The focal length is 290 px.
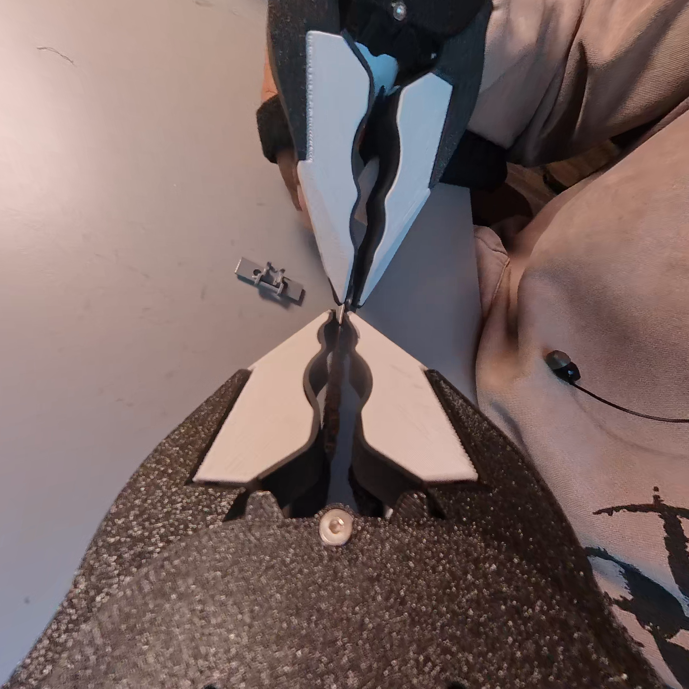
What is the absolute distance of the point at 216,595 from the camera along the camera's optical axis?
1.73 inches

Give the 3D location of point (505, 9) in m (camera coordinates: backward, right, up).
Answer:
(-0.198, 0.111, 0.229)

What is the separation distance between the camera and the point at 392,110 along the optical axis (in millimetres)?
121

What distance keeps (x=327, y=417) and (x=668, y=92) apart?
1.117 feet

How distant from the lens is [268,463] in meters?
0.067

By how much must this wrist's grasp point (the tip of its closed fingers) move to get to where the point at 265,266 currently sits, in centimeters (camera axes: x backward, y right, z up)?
(-1.7, -4.7, 3.1)

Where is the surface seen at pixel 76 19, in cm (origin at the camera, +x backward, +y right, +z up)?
(-15.4, -14.3, 17.3)

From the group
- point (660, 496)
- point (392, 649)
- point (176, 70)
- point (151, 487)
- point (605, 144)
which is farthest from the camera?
point (605, 144)

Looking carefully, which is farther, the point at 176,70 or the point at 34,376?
the point at 176,70

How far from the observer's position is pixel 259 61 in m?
0.205

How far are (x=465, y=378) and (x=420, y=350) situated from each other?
4.7 cm

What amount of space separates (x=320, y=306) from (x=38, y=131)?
15.5 cm

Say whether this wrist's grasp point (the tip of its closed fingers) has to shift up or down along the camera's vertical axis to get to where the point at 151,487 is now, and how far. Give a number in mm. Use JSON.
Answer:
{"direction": "down", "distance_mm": 45}

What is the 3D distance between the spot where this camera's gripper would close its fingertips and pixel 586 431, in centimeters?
15.9

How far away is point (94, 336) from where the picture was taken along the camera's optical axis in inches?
4.95

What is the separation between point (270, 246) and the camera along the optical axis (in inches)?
6.89

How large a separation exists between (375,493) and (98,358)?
0.422 ft

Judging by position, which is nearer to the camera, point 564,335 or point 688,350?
point 688,350

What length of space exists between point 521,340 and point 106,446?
249mm

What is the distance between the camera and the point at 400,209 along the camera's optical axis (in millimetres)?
134

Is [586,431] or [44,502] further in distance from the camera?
[586,431]

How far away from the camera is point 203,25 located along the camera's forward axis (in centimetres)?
19.0

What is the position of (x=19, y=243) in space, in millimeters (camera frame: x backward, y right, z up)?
(-122, -137, 43)

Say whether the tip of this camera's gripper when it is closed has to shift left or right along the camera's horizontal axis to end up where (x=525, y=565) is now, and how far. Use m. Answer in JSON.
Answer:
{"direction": "right", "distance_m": 0.030}

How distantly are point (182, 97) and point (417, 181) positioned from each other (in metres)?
0.153

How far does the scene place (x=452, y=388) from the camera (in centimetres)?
9.0

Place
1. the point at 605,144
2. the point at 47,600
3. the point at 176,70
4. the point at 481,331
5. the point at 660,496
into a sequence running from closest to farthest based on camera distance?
1. the point at 47,600
2. the point at 660,496
3. the point at 176,70
4. the point at 481,331
5. the point at 605,144
